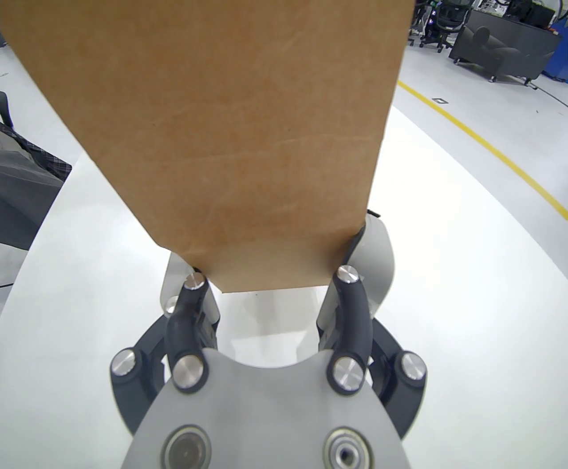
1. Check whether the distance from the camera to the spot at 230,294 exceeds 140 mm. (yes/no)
yes
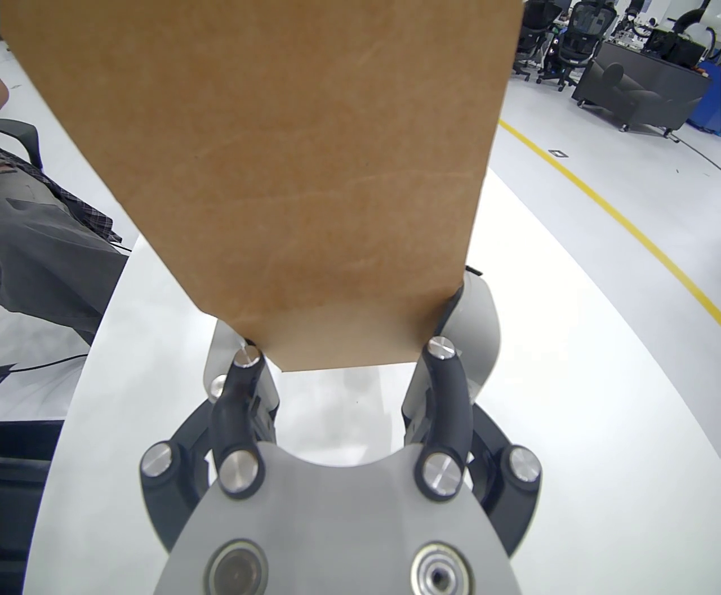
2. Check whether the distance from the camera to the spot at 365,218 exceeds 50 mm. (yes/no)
yes
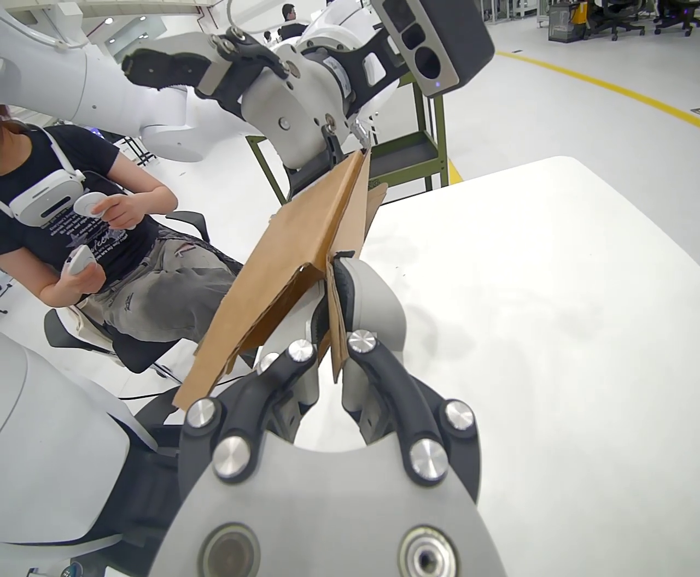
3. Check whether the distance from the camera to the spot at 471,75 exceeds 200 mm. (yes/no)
no
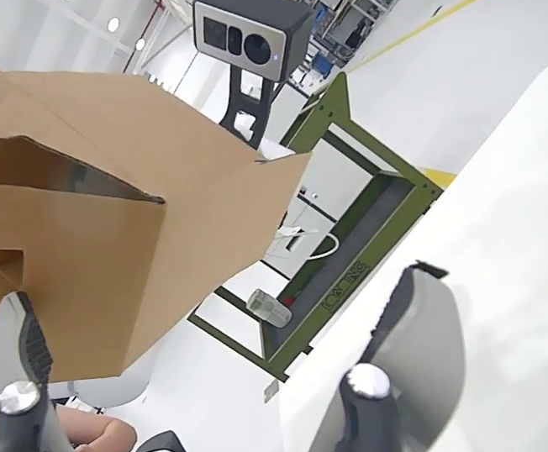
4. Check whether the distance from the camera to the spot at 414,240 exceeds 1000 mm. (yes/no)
no
